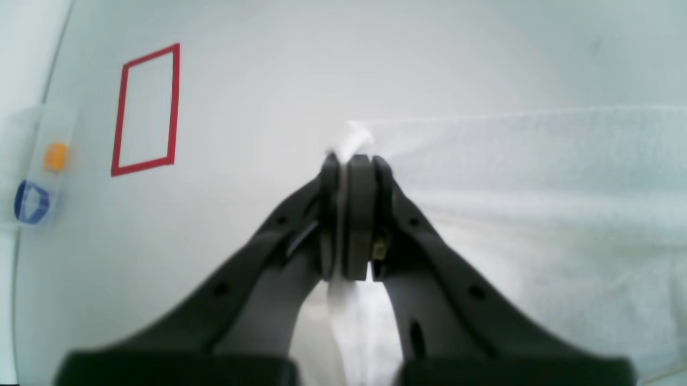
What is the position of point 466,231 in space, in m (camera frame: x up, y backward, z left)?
(-0.025, -0.202, -0.081)

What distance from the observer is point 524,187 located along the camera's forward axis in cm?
19.7

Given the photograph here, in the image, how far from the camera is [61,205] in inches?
14.06

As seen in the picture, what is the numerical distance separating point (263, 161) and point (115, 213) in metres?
0.19

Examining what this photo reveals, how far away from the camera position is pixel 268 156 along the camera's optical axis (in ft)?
0.93

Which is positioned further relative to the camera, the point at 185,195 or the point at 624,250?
the point at 185,195

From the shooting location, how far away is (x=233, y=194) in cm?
28.4

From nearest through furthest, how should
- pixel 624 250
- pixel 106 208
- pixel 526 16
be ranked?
pixel 624 250 → pixel 526 16 → pixel 106 208

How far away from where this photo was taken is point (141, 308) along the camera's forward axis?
282mm

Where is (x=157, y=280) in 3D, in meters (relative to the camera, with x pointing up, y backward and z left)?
(-0.083, -0.286, 0.189)

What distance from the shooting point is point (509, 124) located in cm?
21.1

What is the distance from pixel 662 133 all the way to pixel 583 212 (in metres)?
0.07

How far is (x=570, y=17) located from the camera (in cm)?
22.6

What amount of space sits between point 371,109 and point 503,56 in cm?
11.4

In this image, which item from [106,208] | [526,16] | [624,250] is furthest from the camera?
[106,208]

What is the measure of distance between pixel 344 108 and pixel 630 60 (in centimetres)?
21.6

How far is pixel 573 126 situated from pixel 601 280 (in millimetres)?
101

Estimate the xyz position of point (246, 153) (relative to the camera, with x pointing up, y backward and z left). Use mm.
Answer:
(43, -293, 103)

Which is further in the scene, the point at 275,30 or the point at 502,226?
the point at 275,30

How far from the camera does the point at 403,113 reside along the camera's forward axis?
247mm

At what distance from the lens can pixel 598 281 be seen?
6.87 inches

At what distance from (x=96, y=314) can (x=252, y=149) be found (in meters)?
0.24

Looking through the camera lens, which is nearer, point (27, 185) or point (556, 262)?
point (556, 262)
